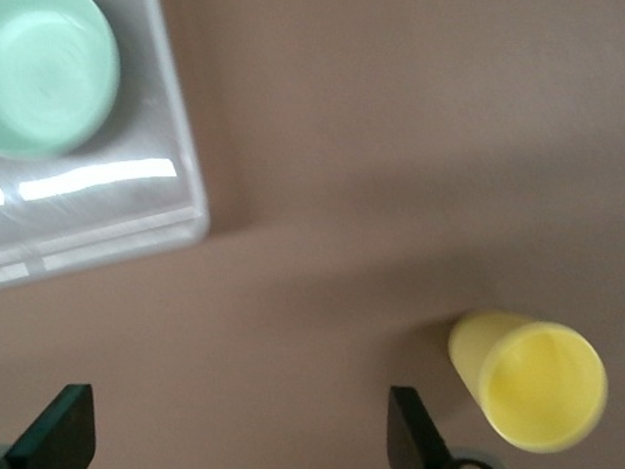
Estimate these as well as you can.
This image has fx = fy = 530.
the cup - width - 74mm
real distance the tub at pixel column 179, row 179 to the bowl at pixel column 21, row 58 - 142mm
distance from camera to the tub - 385mm
